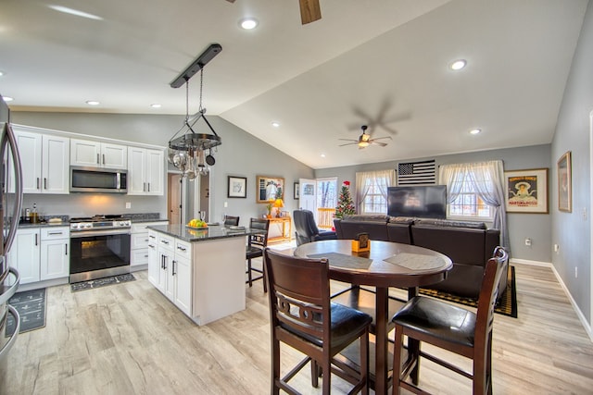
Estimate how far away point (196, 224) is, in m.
3.18
